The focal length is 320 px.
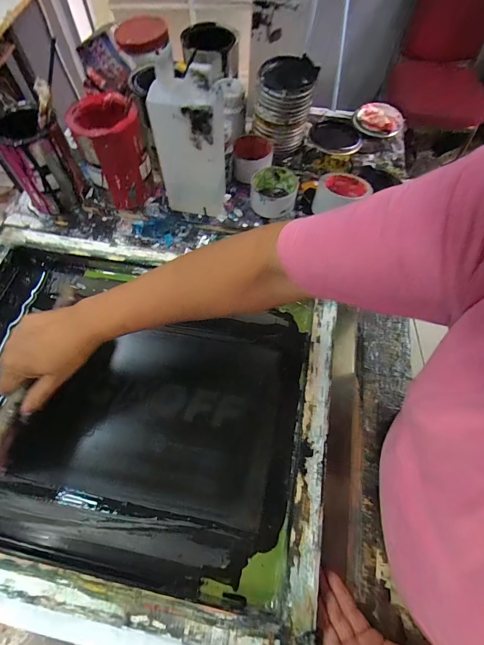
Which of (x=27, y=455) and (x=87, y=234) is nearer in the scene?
(x=27, y=455)

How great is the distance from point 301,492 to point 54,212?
0.631 metres

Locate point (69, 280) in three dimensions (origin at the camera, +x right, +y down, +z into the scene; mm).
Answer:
(-292, -71, 532)

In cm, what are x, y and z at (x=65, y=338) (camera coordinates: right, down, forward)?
(-19.7, 1.8, 35.1)

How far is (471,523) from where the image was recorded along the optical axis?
8.92 inches

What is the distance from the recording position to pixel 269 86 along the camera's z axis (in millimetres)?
549

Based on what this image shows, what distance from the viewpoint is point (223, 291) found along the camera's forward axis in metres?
0.342

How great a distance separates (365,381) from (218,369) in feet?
0.708

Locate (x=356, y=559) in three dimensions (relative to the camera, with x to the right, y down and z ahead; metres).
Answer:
(0.134, 0.281, 0.382)

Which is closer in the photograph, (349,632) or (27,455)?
(349,632)

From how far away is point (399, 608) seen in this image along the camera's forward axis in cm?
36.1

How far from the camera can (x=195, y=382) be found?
449 mm

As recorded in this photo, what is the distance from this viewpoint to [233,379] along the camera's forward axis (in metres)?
0.456

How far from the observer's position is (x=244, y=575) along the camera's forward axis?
0.357 m

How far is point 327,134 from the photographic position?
0.668 m

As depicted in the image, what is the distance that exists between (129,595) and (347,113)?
3.113 ft

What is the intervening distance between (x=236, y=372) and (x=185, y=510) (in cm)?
18.5

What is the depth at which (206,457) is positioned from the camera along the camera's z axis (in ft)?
1.337

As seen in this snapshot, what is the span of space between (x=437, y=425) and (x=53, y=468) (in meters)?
0.435

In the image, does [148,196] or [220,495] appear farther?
[148,196]

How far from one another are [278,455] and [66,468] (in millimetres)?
273

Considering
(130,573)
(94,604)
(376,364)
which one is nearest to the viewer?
(94,604)

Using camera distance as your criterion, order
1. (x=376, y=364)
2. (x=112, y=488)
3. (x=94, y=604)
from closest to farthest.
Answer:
(x=94, y=604) < (x=112, y=488) < (x=376, y=364)
